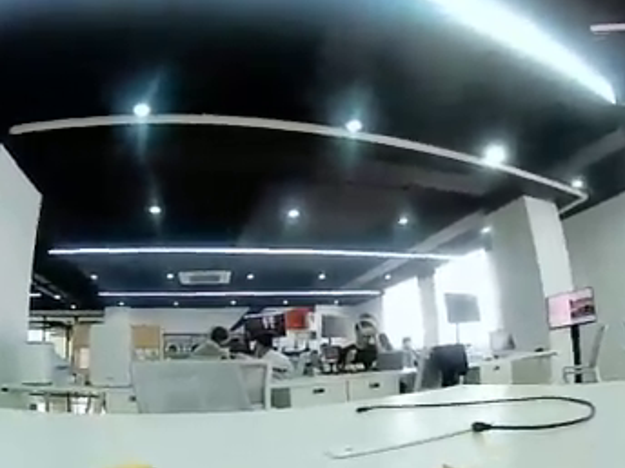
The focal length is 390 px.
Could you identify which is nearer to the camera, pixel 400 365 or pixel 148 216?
pixel 400 365

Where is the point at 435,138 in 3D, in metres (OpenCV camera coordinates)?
(1.187, -0.947, 3.539)

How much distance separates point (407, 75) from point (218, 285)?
432.1 cm

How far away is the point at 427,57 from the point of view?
8.388 feet

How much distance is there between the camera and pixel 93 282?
543.8 cm

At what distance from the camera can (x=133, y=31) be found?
2092mm

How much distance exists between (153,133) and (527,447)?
343.0 cm

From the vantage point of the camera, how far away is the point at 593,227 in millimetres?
4467

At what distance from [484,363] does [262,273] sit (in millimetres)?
3806

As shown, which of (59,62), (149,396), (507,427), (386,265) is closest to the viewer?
(507,427)

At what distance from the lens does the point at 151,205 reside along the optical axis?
14.120 ft

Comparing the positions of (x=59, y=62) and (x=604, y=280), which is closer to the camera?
(x=59, y=62)

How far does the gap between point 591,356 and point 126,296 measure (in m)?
6.031

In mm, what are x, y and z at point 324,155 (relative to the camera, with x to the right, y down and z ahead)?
(121, -777, 3727)

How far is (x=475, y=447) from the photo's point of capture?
0.432 meters

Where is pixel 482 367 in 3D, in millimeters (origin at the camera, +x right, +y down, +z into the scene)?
(1395, 1027, 2761)

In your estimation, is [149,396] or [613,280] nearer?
[149,396]

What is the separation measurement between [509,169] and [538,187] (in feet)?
3.099

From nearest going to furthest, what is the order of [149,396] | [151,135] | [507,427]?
[507,427], [149,396], [151,135]

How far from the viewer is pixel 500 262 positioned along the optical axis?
4428mm

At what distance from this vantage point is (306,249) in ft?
18.823

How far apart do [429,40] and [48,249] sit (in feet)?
18.005

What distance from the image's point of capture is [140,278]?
18.232 feet
